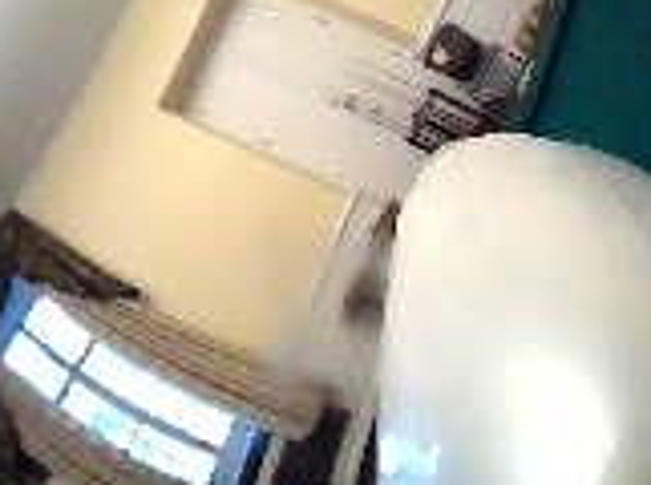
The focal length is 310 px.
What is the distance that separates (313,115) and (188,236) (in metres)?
1.526

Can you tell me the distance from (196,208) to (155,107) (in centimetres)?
103.4

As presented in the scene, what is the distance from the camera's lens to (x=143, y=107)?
2490 mm

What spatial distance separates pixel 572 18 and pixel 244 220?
240.4 cm

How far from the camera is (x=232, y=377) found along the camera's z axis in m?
2.090

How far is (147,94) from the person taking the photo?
247.9cm

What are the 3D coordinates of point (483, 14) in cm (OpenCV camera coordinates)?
(131.2, -187.3, 193.6)

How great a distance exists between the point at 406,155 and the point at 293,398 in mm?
2149

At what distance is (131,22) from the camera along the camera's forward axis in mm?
2352

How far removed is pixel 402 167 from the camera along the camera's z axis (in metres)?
2.711

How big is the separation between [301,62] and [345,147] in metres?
0.927

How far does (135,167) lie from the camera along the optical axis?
2.481m

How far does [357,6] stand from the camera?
6.810ft

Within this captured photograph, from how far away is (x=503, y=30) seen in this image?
6.392 feet

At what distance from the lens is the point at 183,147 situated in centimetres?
251.6

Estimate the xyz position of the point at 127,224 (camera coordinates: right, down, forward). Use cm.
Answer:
(-165.3, -7.4, 242.8)

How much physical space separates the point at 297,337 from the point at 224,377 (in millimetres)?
612

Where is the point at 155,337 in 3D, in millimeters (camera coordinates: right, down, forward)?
(-1182, 710, 2099)
